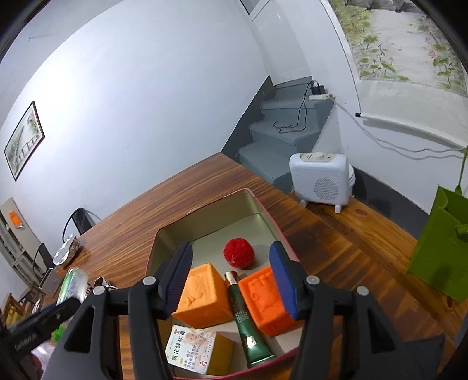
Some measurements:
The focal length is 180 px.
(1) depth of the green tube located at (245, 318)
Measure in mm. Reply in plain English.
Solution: From the lens, the green tube located at (245, 318) is about 154mm away.
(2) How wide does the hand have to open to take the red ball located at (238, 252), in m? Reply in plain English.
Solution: Width-wise, the red ball located at (238, 252) comes in at 0.037m.
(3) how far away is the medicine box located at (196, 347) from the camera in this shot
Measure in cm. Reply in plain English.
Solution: The medicine box located at (196, 347) appears at a camera distance of 11.6cm.
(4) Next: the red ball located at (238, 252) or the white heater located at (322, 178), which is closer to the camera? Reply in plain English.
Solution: The red ball located at (238, 252) and the white heater located at (322, 178) differ in depth, and the closer of them is the red ball.
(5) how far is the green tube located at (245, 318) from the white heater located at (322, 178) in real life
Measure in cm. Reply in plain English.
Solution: The straight-line distance between the white heater located at (322, 178) and the green tube located at (245, 318) is 57.2cm.
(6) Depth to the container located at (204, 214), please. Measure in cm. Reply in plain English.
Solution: The range from the camera to the container located at (204, 214) is 30.2cm.
